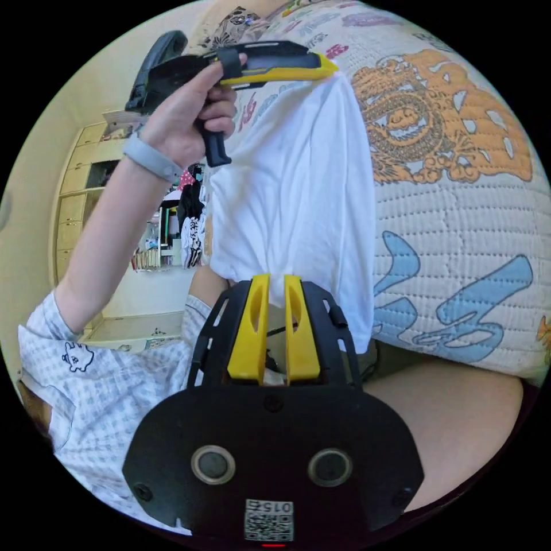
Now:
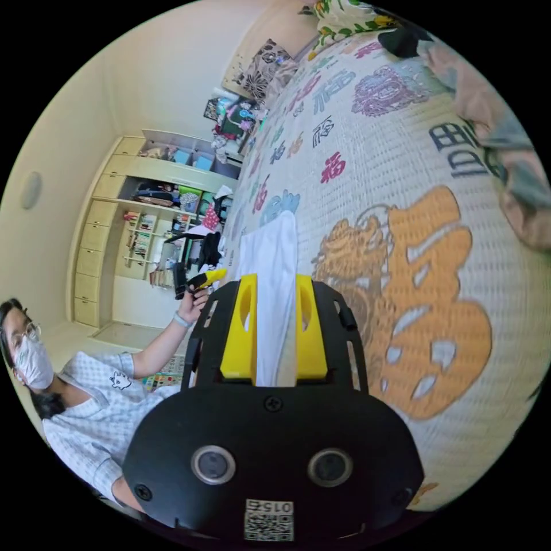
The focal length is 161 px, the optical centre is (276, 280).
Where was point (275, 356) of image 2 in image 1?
[313, 224]
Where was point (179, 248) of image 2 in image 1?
[156, 225]
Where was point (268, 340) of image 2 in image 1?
[294, 213]
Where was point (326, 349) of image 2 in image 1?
on the gripper
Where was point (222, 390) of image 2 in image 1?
on the gripper
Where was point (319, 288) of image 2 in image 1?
on the gripper
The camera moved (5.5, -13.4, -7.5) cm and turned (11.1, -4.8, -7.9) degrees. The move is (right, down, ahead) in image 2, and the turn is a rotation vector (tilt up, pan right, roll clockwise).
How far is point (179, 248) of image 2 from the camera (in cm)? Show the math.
Same point in image 1: (156, 225)
Lens distortion: too large to triangulate
Estimated depth ~ 240.1 cm
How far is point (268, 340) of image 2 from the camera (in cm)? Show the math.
Same point in image 1: (294, 213)
Lens distortion: small
Without the rotation = (294, 213) rotated by (-11.1, 4.8, 7.9) degrees = (313, 250)
Disparity in y = 250 - 340 = -90 px
Pixels from centre = 250 - 280 = -30 px
Depth = (focal length * move down - pixels from centre * move ahead) / disparity = (161 * (-13.4) - (-30) * (-7.5)) / (-90) = (-2157.4 - 225) / (-90) = -2382.4 / (-90) = 26.5 cm
